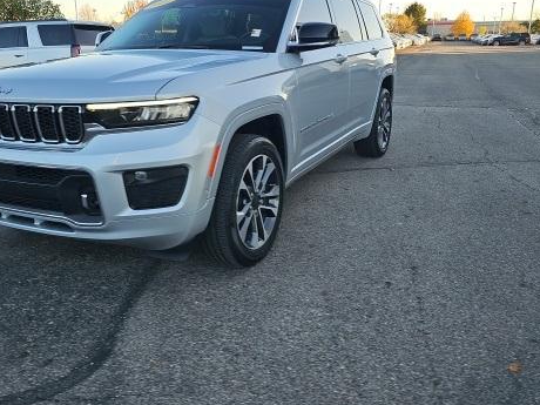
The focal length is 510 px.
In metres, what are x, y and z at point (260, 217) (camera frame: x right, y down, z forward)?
(-0.07, 0.10, 3.44)

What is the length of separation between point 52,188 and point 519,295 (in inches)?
107

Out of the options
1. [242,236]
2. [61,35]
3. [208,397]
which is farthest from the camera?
[61,35]

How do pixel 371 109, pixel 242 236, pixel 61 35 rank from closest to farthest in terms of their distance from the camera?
1. pixel 242 236
2. pixel 371 109
3. pixel 61 35

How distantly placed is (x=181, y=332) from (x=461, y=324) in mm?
1487

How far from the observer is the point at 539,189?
504cm

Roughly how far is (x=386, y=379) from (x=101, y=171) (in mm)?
1690

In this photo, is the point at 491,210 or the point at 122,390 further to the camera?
the point at 491,210

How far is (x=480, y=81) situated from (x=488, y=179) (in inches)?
473

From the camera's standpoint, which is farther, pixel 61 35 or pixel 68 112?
pixel 61 35

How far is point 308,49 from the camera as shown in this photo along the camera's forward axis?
3.75 meters

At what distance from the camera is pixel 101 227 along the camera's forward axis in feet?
8.92

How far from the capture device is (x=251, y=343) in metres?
2.62

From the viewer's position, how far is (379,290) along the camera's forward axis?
3.13m

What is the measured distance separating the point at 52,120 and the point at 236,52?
141 centimetres

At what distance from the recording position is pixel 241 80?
309cm

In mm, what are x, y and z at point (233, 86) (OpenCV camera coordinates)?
(-220, -694, 3003)

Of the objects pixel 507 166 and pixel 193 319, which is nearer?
pixel 193 319

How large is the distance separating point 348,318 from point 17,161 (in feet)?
6.53

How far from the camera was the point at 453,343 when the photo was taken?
261 centimetres

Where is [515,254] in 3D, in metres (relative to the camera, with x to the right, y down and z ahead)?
(1.71, 0.36, 3.61)

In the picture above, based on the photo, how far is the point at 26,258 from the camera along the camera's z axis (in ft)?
11.5

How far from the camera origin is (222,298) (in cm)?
303
